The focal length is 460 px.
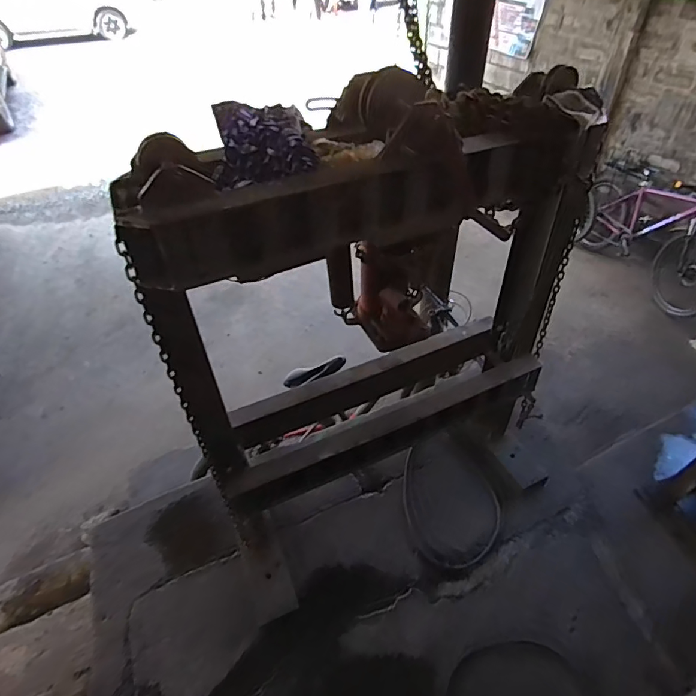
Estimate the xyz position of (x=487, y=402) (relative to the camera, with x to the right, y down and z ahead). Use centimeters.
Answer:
(48.0, 18.6, 159.1)

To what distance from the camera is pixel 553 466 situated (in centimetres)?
186.5

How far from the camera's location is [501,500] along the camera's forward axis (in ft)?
5.928

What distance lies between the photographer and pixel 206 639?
149.5 centimetres

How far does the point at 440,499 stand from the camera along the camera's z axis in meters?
1.816

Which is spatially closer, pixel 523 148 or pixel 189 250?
pixel 189 250

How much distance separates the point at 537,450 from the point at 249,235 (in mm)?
1605

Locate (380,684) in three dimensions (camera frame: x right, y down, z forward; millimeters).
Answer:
(97, 990, 1399)

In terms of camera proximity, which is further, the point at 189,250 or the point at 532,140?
the point at 532,140

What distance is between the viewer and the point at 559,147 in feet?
3.028

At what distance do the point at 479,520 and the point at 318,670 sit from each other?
0.748 metres

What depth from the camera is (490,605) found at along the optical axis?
1.545 m

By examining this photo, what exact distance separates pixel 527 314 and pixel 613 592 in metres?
0.995

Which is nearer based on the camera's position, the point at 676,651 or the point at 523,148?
the point at 523,148

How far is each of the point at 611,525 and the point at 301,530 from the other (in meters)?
1.134

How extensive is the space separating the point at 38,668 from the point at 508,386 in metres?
2.081

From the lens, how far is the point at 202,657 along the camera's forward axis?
57.62 inches

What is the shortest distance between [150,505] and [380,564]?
92.6 cm

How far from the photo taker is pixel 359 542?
5.553ft

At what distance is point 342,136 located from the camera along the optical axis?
935 millimetres

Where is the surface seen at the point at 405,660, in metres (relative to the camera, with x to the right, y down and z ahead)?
(0.177, 0.953, 1.446)

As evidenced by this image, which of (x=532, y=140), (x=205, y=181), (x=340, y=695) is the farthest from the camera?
(x=340, y=695)

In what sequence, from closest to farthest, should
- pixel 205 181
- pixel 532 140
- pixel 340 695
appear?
1. pixel 205 181
2. pixel 532 140
3. pixel 340 695
